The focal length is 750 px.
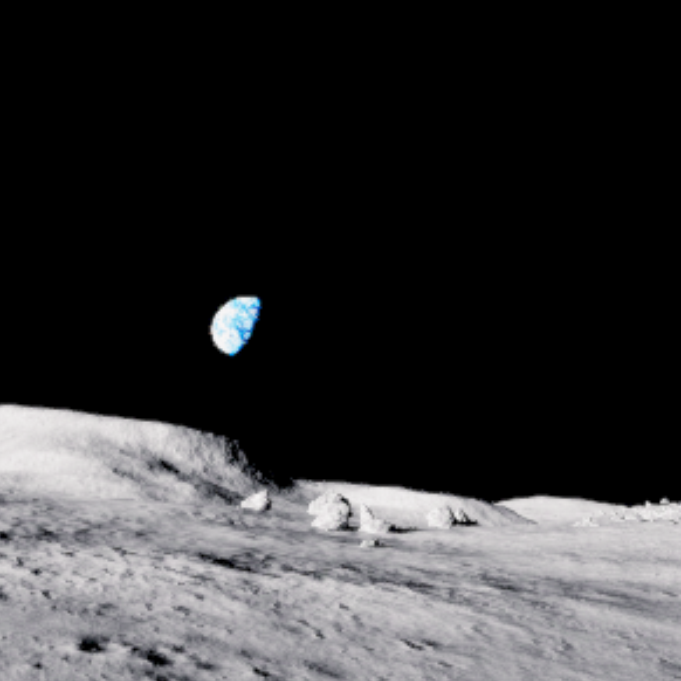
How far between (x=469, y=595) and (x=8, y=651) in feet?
47.2

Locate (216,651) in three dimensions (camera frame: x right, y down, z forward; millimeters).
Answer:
(-1994, 5320, 12921)

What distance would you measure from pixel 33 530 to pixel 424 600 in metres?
21.2

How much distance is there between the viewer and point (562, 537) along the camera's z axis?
51.3 meters

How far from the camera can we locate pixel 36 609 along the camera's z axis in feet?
50.4

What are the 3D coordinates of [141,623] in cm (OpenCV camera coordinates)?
(-368, 549, 1479)

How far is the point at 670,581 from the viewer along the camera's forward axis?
3043 cm

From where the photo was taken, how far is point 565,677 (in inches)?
505

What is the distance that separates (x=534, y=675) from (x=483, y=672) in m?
0.95

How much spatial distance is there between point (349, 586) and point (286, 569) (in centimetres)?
415

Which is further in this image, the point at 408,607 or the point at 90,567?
the point at 90,567

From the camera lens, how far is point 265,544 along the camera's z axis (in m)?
40.2

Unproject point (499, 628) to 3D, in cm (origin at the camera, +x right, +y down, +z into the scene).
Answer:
(381, 679, 1712)

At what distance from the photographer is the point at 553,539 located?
50.6 m

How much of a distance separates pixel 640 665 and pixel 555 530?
4452cm

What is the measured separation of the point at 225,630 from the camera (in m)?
14.8

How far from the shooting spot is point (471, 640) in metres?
15.5

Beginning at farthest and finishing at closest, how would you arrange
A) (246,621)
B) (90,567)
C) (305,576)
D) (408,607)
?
(305,576), (90,567), (408,607), (246,621)

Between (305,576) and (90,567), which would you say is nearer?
(90,567)

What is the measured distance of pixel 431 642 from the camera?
1509 cm

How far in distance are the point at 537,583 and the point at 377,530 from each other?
108 ft

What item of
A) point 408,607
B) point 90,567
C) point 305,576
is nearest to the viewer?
point 408,607

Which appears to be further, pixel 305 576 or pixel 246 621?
pixel 305 576
